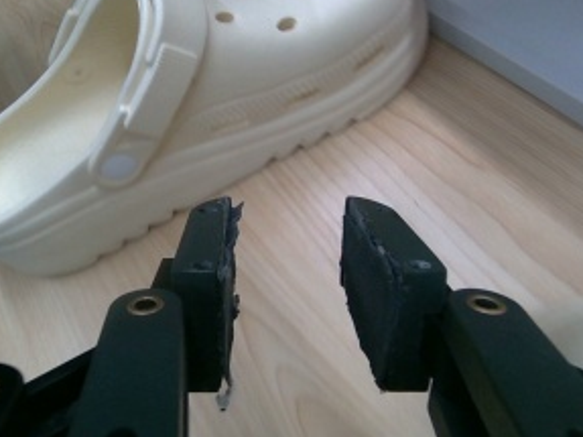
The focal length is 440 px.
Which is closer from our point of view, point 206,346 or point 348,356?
point 206,346

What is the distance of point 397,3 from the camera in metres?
0.20

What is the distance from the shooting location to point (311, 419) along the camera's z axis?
0.579 ft

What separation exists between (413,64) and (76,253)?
0.20 metres

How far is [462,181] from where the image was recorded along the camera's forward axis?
0.21m

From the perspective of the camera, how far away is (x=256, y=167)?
22.7cm

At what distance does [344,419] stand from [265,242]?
84 mm

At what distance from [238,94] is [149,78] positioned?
41mm

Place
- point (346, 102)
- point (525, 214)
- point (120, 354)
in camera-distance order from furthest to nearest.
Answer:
point (346, 102), point (525, 214), point (120, 354)

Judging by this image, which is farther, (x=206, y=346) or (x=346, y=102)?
(x=346, y=102)

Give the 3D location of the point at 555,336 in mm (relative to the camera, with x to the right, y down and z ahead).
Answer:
(98, 44, 174)

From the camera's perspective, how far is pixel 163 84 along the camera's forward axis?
0.15 meters

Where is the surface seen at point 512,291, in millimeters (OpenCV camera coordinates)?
(88, 29, 184)

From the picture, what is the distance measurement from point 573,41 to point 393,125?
92mm

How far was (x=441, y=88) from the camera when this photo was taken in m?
0.23

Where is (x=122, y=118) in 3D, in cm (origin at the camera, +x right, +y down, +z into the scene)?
(-6.4, -3.7, 16.0)

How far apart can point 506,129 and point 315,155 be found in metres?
0.09

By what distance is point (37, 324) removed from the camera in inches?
8.62

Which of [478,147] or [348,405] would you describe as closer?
[348,405]

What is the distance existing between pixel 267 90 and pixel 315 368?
11.8 centimetres

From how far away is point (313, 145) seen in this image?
0.768 feet

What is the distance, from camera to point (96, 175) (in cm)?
17.7

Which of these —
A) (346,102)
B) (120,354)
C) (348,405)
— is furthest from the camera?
(346,102)
